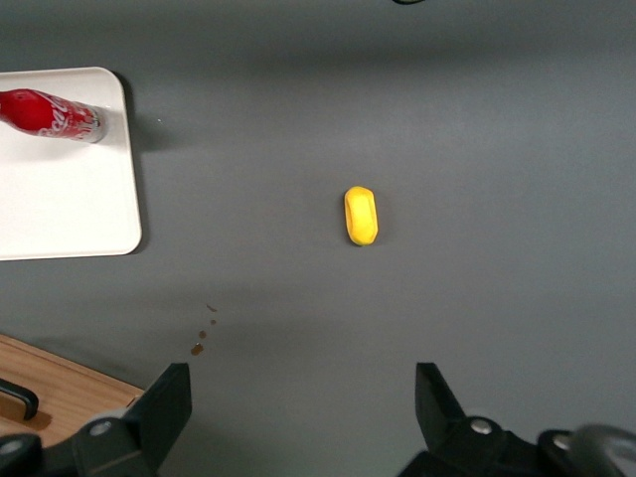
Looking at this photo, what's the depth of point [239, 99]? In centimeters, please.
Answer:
53.8 centimeters from the camera.
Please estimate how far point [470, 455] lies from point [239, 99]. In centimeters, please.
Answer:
Looks like 53.7 centimeters.
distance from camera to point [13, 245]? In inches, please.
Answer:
That's 22.8 inches.
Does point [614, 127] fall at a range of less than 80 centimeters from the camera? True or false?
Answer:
true
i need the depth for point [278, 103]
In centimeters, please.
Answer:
Point [278, 103] sits about 53.8 centimeters away.
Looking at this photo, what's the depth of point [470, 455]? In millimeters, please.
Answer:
Approximately 84 millimeters.
